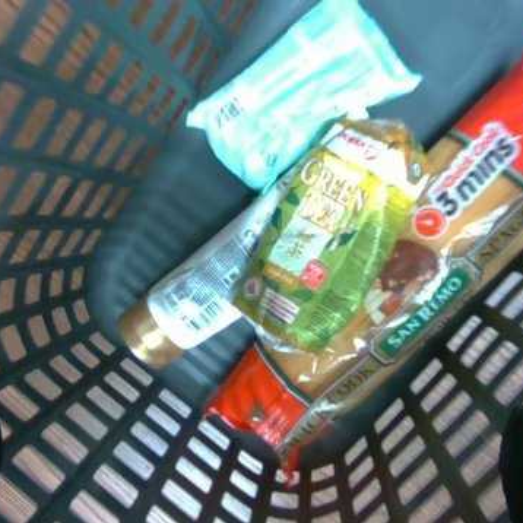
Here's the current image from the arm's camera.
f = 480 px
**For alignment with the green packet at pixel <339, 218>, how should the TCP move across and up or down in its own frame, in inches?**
Right 2 inches and down 1 inch.

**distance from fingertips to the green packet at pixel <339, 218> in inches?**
Approximately 8 inches.

